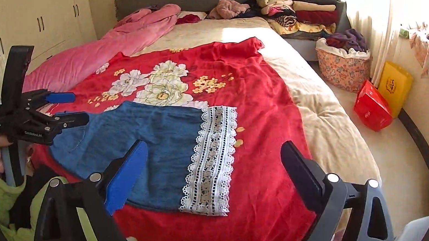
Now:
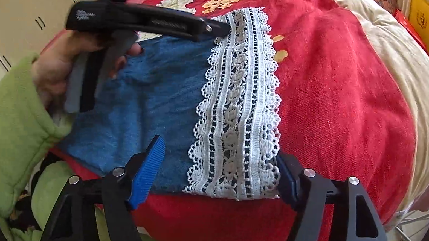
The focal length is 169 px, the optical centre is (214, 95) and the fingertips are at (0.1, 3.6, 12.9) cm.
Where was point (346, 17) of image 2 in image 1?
[292, 115]
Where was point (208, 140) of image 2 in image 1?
[194, 184]
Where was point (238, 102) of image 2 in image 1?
[211, 168]
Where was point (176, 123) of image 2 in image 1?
[175, 173]
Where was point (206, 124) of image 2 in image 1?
[193, 177]
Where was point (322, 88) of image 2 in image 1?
[257, 166]
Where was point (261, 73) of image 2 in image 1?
[225, 154]
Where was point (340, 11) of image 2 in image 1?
[290, 110]
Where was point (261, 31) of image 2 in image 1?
[230, 126]
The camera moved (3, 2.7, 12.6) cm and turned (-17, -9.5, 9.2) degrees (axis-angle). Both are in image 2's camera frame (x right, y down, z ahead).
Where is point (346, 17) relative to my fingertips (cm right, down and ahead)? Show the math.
In image 1: (292, 115)
Lens distortion: too large to triangulate
Depth by eye ≈ 15.3 cm
Right of the camera ≈ 17.7 cm
Down from the camera ≈ -10.5 cm
From the fingertips = (right, down, depth) − fingertips = (17.7, -10.5, 15.3) − (0.1, 3.6, 12.9) = (17.6, -14.1, 2.4) cm
Between the fingers? no
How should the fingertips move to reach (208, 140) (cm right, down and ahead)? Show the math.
In image 1: (194, 184)
Lens distortion: large, but it has little effect on this depth
Corrected for the turn = (194, 184) rotated by (17, 9.5, -9.2) degrees = (232, 127)
Shift in x = 232 − 208 = 24 px
Pixels from centre = 232 − 214 = 18 px
Depth = (focal length × move right − pixels from centre × move ahead) ÷ shift = (169 × 3 − 18 × 12.6) ÷ 24 = (507 − 226.8) ÷ 24 = 280.2 ÷ 24 = 11.7 cm
Right of the camera = (x − centre x) × depth ÷ focal length = (208 − 214) × 11.7 ÷ 169 = -0.4 cm
Down from the camera = (y − centre y) × depth ÷ focal length = (140 − 95) × 11.7 ÷ 169 = 3.1 cm
From the fingertips = (right, down, depth) − fingertips = (-0.4, 3.1, 11.7) − (0.1, 3.6, 12.9) = (-0.5, -0.5, -1.2) cm
Between the fingers? yes
